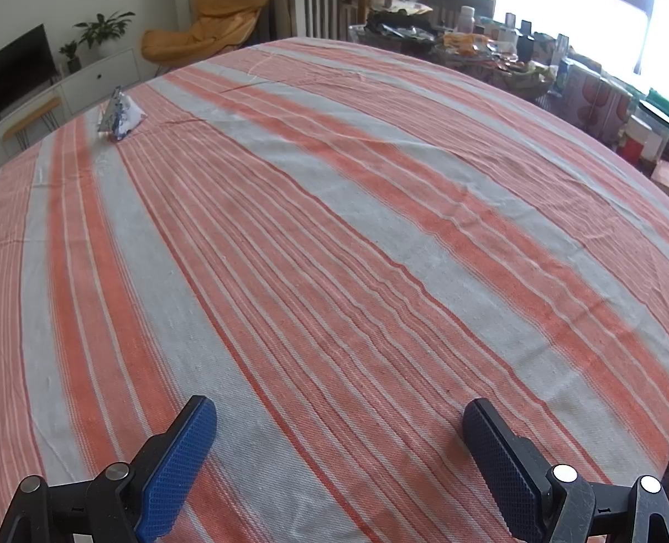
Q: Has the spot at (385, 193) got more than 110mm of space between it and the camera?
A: Yep.
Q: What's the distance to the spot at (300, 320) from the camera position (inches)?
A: 5.4in.
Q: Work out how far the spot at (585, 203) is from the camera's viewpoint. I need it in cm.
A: 19.7cm.
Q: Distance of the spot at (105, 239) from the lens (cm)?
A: 17.7cm.
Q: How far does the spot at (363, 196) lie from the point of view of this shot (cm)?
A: 19.1cm.
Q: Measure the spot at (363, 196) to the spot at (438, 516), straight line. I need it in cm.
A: 16.2cm.
